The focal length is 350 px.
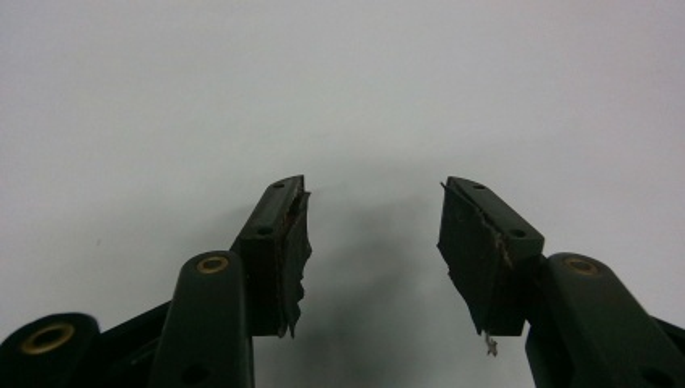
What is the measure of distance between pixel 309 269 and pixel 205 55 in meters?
0.125

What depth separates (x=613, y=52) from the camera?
0.178 m

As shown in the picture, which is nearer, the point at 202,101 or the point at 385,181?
the point at 385,181

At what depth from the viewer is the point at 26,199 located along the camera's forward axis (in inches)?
5.45

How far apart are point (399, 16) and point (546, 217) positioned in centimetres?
13.0

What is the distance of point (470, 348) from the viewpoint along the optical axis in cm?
11.2

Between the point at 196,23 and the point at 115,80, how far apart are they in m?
0.053

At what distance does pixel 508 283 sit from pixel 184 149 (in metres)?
0.134

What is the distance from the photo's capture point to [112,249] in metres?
0.128

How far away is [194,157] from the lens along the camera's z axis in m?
0.148

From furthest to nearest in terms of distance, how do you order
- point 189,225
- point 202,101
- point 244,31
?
point 244,31 → point 202,101 → point 189,225

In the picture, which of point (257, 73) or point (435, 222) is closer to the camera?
point (435, 222)

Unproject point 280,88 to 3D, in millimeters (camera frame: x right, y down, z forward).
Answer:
(-30, -51, 167)

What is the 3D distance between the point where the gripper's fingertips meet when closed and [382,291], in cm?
2.7

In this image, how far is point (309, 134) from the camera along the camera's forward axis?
154mm

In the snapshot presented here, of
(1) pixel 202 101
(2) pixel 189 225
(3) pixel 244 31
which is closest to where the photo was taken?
(2) pixel 189 225

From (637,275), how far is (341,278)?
10.5cm

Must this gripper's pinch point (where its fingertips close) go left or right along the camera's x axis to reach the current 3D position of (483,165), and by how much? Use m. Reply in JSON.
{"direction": "right", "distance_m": 0.049}

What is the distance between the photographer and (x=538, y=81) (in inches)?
6.62

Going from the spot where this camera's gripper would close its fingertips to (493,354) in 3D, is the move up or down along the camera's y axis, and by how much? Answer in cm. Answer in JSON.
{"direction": "down", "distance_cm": 4.2}

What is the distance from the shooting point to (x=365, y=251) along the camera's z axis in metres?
0.128

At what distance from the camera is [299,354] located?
0.367 ft

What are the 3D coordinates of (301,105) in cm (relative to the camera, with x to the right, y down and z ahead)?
(-1.9, -4.1, 16.2)

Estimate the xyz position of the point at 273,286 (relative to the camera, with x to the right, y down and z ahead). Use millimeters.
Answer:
(-15, 20, 75)

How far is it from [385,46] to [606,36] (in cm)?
11.7

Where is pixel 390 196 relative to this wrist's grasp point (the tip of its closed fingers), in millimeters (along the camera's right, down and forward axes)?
(9, -7, 25)

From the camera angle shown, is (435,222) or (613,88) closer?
(435,222)
